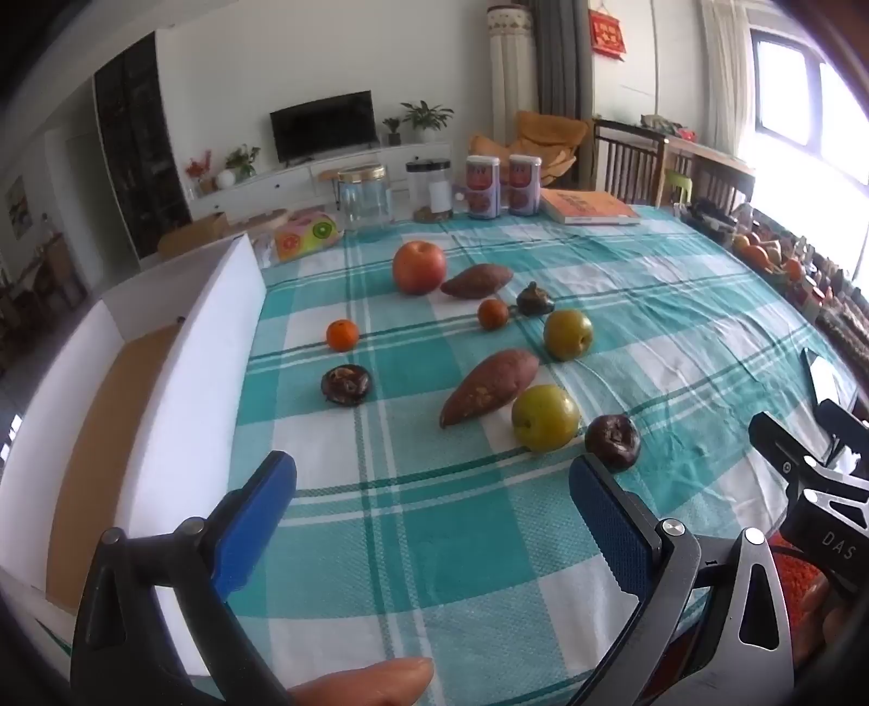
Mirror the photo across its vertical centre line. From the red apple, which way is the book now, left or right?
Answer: Left.
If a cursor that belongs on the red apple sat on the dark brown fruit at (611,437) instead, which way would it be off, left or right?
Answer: Right.
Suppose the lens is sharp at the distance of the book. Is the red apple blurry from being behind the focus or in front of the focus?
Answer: In front of the focus.
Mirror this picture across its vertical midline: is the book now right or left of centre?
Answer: Left.
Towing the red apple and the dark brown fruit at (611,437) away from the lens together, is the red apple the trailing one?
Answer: No.
